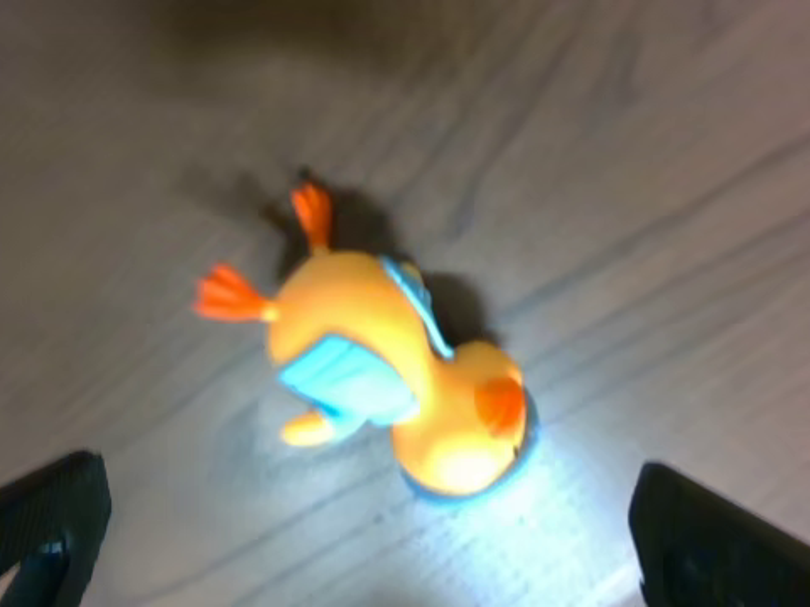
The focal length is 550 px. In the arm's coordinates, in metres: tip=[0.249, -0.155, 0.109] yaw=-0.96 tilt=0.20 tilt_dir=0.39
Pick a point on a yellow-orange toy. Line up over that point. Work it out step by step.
Yellow-orange toy: pixel (363, 356)
Where the gripper would land: (351, 365)
Gap right in the image ≈ 0.003 m
Gap up in the image ≈ 0.003 m
Image right, in the arm's axes = (cos(yaw), sin(yaw)) = (cos(-0.96), sin(-0.96)) = (0.574, -0.819)
Image up, in the arm's axes = (-sin(yaw), cos(yaw)) = (0.819, 0.574)
Move = gap right × image right + gap up × image up = 0.003 × (0.574, -0.819) + 0.003 × (0.819, 0.574) = (0.004, -0.001) m
Goal = tip + move = (0.249, -0.155) + (0.004, -0.001) = (0.253, -0.156) m
Length of the move = √(0.004² + (-0.001)²) = 0.004 m
Lined up to begin with (within 0.02 m)? 0.004 < 0.02, so yes
